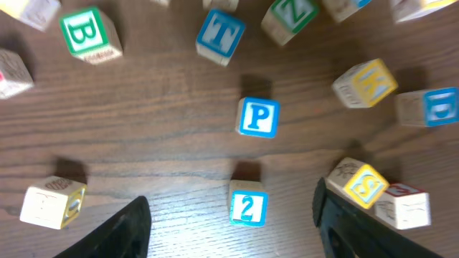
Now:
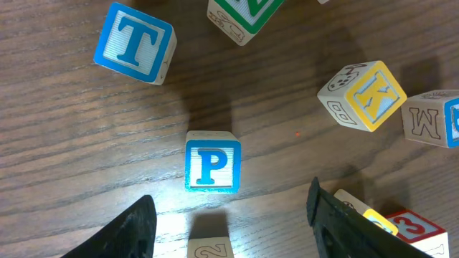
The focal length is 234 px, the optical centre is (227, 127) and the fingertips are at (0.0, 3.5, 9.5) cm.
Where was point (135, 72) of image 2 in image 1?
[219, 51]
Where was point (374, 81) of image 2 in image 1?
[373, 72]
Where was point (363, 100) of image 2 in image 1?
[365, 85]
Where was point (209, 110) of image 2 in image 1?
[256, 86]
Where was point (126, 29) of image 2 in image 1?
[217, 24]
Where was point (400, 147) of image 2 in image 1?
[395, 130]
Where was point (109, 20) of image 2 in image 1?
[208, 18]
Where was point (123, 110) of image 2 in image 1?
[199, 80]
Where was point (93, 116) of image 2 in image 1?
[179, 82]
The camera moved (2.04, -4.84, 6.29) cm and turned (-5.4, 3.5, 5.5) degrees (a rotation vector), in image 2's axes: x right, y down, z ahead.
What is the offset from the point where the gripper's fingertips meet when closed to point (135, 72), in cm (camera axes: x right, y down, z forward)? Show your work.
In image 1: (219, 51)
Lens distortion: small
Without the rotation = (219, 51) rotated by (5.4, -3.5, -5.5) degrees = (195, 27)
Parallax in x = 195 - 135 = 60 px
Pixels from centre = 195 - 227 = -32 px
Depth = (focal length * move right - pixels from centre * move ahead) / parallax = (234 * 2.04 - (-32) * 6.29) / 60 = (477.36 - (-201.28)) / 60 = 678.64 / 60 = 11.3 cm
Right of the camera = (x - centre x) * depth / focal length = (135 - 227) * 11.3 / 234 = -4.4 cm
Down from the camera = (y - centre y) * depth / focal length = (72 - 127) * 11.3 / 234 = -2.7 cm
From the fingertips = (right, down, depth) - fingertips = (-4.4, -2.7, 11.3) - (0.0, 3.5, 9.5) = (-4.4, -6.2, 1.8) cm
Between the fingers? no
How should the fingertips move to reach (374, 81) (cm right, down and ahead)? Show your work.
In image 1: (373, 72)
Lens distortion: small
Without the rotation = (373, 72) rotated by (5.4, -3.5, -5.5) degrees = (351, 37)
Parallax in y = 37 - 81 = -44 px
Pixels from centre = 37 - 127 = -90 px
Depth = (focal length * move down - pixels from centre * move ahead) / parallax = (234 * (-4.84) - (-90) * 6.29) / (-44) = (-1132.56 - (-566.1)) / (-44) = -566.46 / (-44) = 12.9 cm
Right of the camera = (x - centre x) * depth / focal length = (374 - 227) * 12.9 / 234 = 8.1 cm
Down from the camera = (y - centre y) * depth / focal length = (81 - 127) * 12.9 / 234 = -2.5 cm
From the fingertips = (right, down, depth) - fingertips = (8.1, -2.5, 12.9) - (0.0, 3.5, 9.5) = (8.1, -6.0, 3.4) cm
Between the fingers? no
